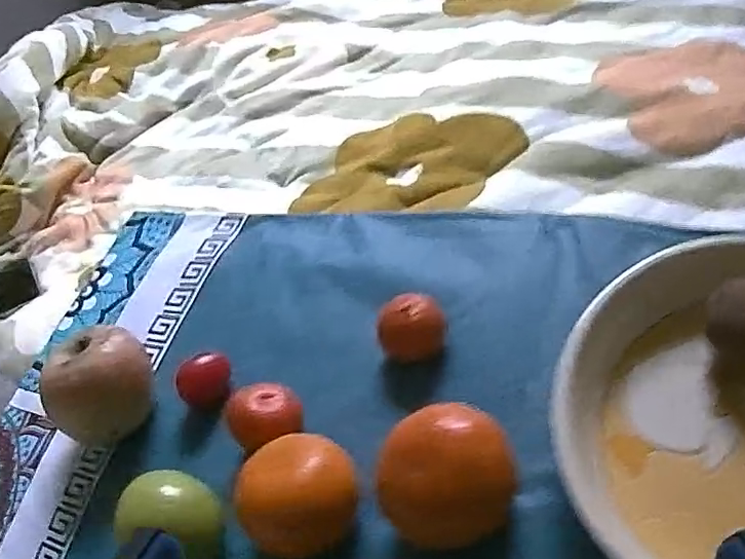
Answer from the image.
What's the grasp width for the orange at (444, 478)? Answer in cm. approx. 5.7 centimetres
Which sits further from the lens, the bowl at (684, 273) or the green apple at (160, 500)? the bowl
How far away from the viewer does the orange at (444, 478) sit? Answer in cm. approx. 24.1 centimetres
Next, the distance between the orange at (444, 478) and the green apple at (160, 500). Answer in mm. approx. 131 millimetres
